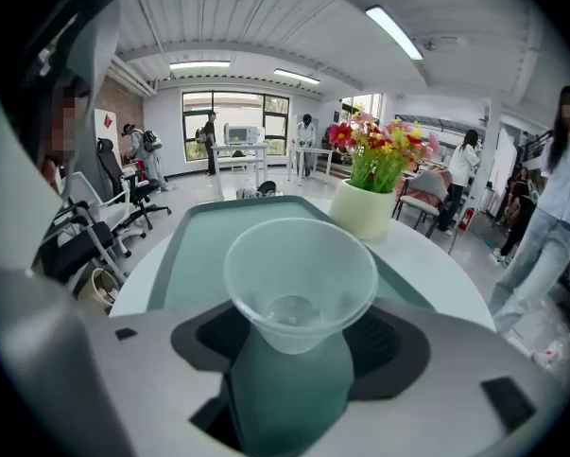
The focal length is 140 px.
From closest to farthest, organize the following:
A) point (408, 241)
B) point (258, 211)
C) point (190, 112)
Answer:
point (408, 241) < point (258, 211) < point (190, 112)

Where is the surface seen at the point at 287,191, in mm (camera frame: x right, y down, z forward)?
(50, -695, 2630)

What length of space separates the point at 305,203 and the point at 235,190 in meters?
2.618

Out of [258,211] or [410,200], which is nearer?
[258,211]

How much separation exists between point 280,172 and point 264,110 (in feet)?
8.194

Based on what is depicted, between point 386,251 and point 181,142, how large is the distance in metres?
5.471

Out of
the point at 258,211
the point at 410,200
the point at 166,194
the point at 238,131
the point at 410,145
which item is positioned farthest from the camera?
the point at 166,194

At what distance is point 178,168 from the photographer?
12.540 ft

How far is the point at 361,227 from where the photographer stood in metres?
0.199

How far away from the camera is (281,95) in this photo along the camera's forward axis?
3840 mm

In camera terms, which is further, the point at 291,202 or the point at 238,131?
the point at 238,131

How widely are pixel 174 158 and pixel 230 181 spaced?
246.9 cm

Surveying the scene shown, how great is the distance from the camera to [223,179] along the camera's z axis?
3.396 metres

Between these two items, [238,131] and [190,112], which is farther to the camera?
[190,112]

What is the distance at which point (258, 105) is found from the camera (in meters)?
3.927

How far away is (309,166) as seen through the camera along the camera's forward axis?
3.506 m

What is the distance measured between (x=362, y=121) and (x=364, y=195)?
107mm

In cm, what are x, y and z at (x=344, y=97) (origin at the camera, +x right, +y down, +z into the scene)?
(188.4, -427.7, 340.8)

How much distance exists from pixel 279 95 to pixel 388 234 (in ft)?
19.313

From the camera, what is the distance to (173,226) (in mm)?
1550

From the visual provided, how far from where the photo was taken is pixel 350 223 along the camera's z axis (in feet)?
0.674

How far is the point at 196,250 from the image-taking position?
0.184 m

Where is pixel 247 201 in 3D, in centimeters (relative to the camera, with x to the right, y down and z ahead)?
(-8.0, -5.7, 29.2)
